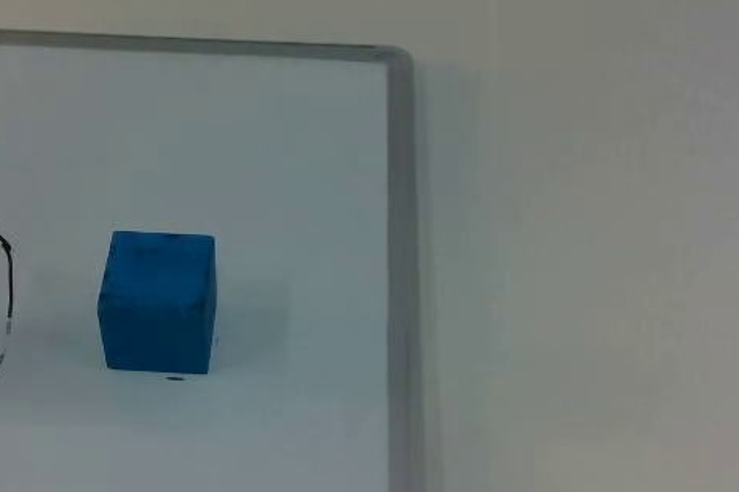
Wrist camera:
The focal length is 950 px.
> Of the circle or the blue cube at pixel 159,302, which one would someone be wrong to call the one on the left in this photo?
The blue cube.
> Poking the blue cube at pixel 159,302 so it drifts away from the circle: right or left side, as the camera sees it?
Left.
